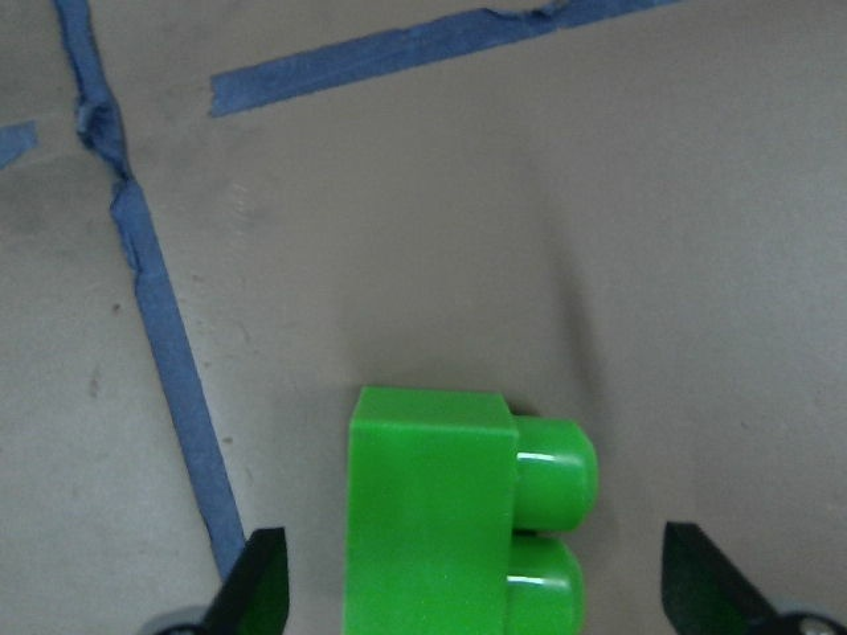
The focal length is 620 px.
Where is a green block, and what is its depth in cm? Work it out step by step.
Position in the image: (454, 472)
Edge pixels: (349, 510), (583, 518)
Apparent span = sqrt((583 - 349)**2 + (518 - 510)**2) = 234 px
True span ~ 5.5 cm
Distance from the camera = focal length * true span / apparent span = 620 * 5.5 / 234 = 14.6 cm
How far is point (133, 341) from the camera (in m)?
0.164
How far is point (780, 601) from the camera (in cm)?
17.4
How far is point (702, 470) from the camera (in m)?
0.169
